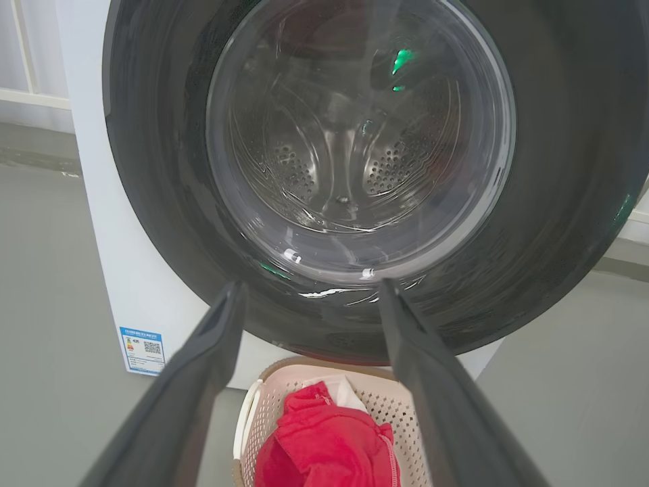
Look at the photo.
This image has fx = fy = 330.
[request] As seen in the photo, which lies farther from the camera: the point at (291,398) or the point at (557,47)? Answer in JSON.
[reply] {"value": "point at (291,398)"}
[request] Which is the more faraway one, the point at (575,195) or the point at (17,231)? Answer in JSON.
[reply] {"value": "point at (17,231)"}
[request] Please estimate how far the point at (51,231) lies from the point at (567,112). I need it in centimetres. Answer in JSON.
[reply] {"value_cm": 103.6}
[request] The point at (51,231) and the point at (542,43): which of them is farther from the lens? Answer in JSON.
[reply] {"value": "point at (51,231)"}
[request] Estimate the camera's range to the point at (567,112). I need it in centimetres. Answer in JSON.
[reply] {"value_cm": 29.8}
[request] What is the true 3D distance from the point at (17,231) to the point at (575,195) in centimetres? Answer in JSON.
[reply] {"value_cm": 108.1}
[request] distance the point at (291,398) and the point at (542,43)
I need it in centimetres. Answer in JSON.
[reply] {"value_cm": 54.2}
